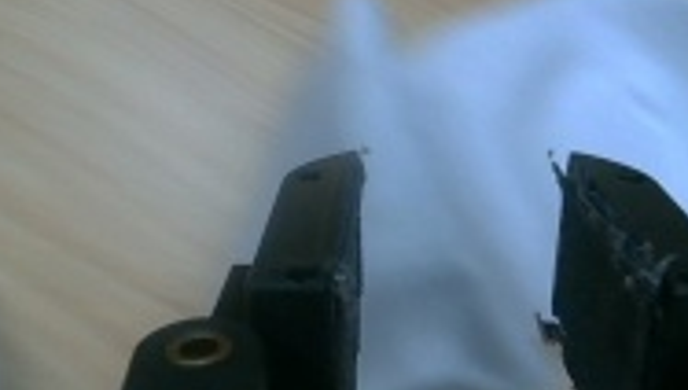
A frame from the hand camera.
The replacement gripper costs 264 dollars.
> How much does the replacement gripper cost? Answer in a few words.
264 dollars
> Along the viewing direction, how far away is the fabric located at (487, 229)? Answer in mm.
197 mm.
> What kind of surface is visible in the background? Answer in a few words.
A light wood-grain surface
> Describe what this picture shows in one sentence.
Two black gripper fingers are held open in front of a pale, bluish-white piece of cloth lying on a light wooden-looking surface.
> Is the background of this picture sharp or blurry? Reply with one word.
Blurry
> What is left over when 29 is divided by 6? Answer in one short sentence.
The remainder is 5.
